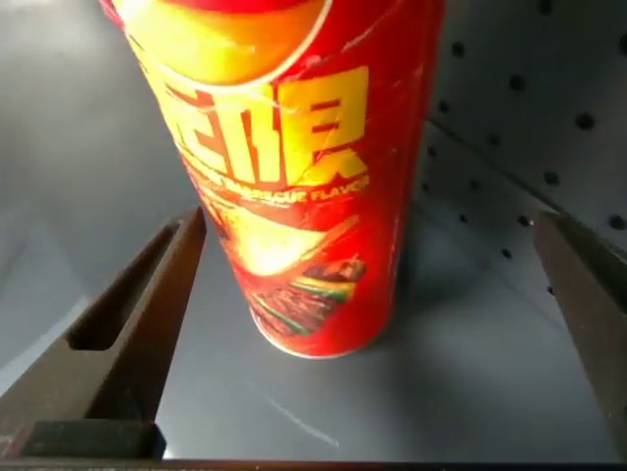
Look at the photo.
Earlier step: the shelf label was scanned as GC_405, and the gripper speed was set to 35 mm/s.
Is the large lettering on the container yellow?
Yes, the large lettering is yellow.
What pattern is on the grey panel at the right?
Rows of small dark holes
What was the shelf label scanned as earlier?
The shelf label was scanned as GC_405.
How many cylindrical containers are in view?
Just one
Of the standing can at pixel x=305, y=170 and the point at x=438, y=360, which has the smaller depth?
the standing can at pixel x=305, y=170
How far is the point at x=214, y=128 from me, looking through this camera? A rough figure will do.
roughly 9 centimeters
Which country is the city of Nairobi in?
Nairobi is in Kenya.
